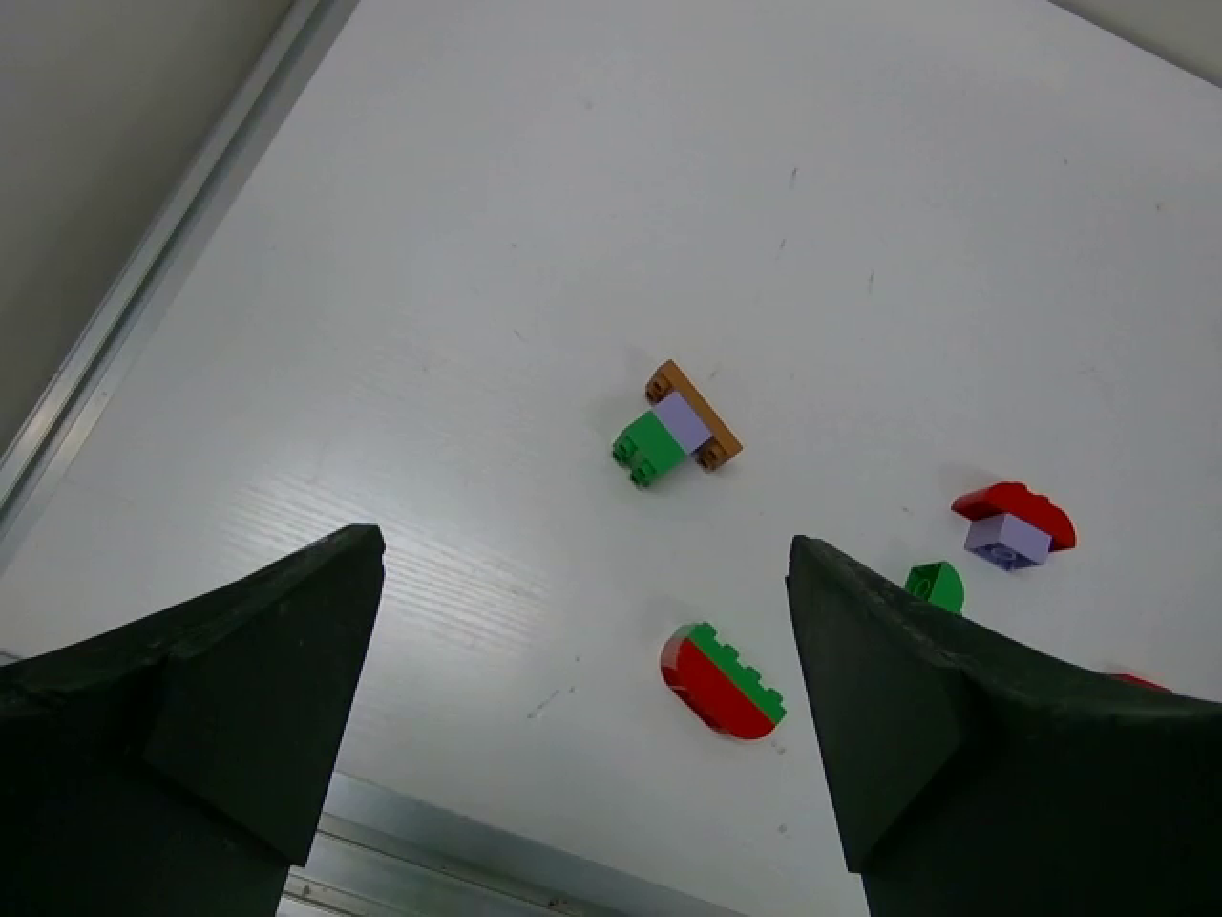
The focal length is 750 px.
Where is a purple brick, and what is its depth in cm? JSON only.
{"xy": [1003, 539], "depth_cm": 42.6}
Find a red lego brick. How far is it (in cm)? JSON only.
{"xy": [1012, 497], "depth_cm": 43.3}
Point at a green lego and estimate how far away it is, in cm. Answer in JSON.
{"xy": [936, 583], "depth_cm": 41.0}
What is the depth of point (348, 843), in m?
0.35
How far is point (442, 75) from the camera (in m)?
0.46
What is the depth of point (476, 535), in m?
0.40
